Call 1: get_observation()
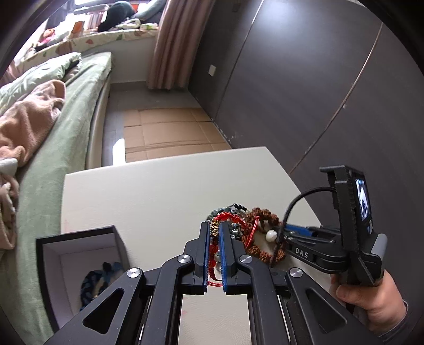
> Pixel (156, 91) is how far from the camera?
Close to 1339 millimetres.
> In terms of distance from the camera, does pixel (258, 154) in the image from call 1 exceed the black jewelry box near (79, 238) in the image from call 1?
yep
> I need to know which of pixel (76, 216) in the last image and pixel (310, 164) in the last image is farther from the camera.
Looks like pixel (310, 164) in the last image.
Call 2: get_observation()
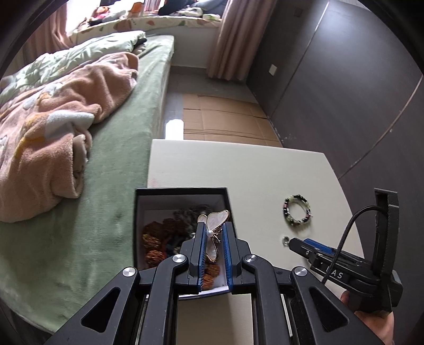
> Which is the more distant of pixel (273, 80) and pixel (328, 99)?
Probably pixel (273, 80).
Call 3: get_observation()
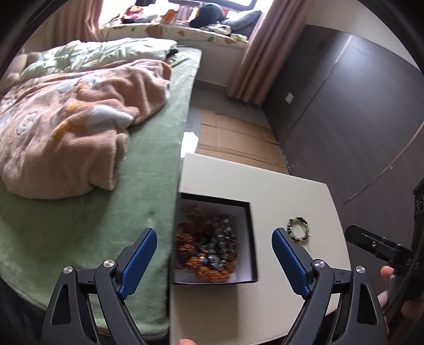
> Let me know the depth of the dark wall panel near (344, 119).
638 millimetres, roughly.
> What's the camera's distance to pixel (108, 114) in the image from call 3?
I'd estimate 225 millimetres.
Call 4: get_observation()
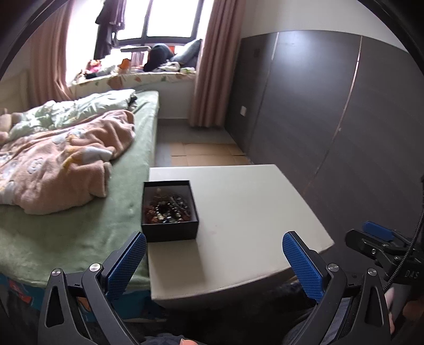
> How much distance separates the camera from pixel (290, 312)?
Roughly 516 millimetres.
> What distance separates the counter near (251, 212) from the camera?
The counter near (251, 212) sits about 390 millimetres away.
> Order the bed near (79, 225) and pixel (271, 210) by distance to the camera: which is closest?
Pretty sure it's the bed near (79, 225).
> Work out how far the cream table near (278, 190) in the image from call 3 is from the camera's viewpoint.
Depth: 349 millimetres.
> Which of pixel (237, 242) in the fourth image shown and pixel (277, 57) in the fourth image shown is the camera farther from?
Probably pixel (277, 57) in the fourth image shown.
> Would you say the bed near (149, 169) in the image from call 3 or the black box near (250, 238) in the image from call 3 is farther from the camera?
The more distant is the bed.
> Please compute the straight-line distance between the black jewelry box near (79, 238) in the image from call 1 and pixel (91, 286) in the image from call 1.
It comes to 58 millimetres.
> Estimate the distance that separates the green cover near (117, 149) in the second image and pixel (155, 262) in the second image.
Around 208 millimetres.
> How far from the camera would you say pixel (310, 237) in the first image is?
Pixel (310, 237) in the first image sits about 156 millimetres away.
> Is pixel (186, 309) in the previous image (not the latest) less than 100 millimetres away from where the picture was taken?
nope
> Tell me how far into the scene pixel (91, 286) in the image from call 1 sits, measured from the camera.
Somewhere near 114 millimetres.
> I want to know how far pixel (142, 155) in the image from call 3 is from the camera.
Its depth is about 292 millimetres.
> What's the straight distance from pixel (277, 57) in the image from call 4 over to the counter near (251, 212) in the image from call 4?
That's roughly 1166 millimetres.
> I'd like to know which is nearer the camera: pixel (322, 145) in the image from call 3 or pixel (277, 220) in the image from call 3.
Pixel (277, 220) in the image from call 3 sits closer.
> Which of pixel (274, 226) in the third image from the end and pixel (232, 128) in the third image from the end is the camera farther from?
That would be pixel (232, 128) in the third image from the end.
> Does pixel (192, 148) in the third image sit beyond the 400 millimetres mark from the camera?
yep
